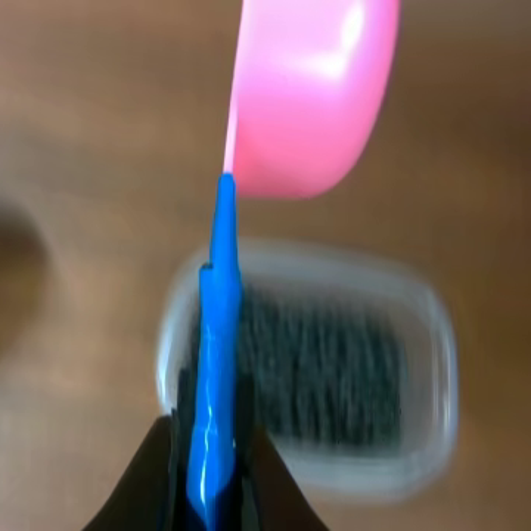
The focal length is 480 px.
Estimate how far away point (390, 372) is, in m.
0.296
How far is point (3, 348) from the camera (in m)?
0.334
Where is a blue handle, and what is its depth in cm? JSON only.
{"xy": [210, 471], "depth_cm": 7.2}
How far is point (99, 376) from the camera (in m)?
0.328
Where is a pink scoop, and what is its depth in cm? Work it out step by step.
Position in the image: (314, 43)
Opposite edges: (233, 88), (379, 104)
Apparent size = sqrt((379 - 233)^2 + (104 - 88)^2) = 147 px
Physical size: about 3.7 cm
Depth = focal length * physical size / apparent size = 480 * 3.7 / 147 = 12.1 cm
